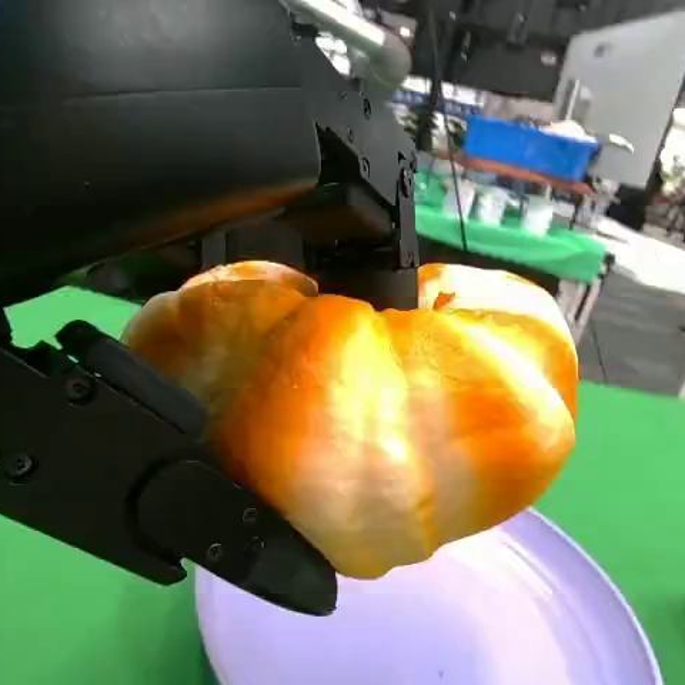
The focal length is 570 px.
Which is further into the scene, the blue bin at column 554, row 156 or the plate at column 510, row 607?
the blue bin
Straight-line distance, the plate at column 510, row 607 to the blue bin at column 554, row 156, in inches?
38.2 inches
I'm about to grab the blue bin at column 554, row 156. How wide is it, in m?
0.073 metres
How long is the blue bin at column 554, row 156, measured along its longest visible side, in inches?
9.3 inches
